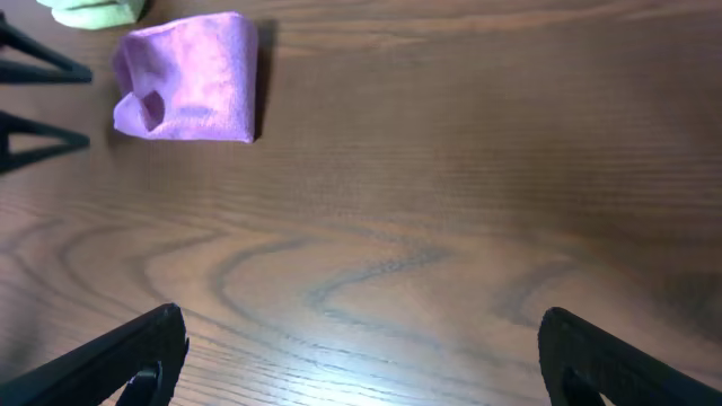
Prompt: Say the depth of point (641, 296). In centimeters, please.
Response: 21.5 cm

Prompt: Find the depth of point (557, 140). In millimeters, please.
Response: 254 mm

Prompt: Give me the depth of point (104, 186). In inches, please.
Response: 15.5 in

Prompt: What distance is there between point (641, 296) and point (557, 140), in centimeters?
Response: 11.0 cm

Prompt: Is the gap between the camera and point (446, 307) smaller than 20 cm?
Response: No

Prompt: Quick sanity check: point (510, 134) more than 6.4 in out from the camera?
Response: Yes

